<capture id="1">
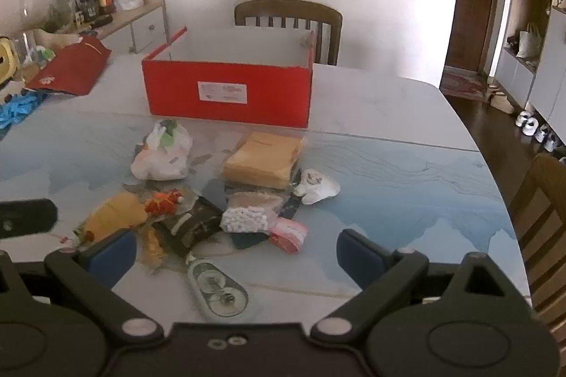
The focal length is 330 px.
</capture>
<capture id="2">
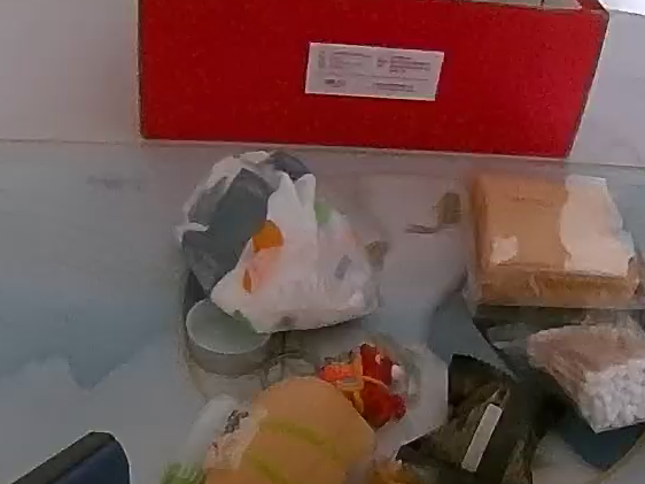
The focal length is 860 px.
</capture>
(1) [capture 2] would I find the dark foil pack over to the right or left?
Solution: right
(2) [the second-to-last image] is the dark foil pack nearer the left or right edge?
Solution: left
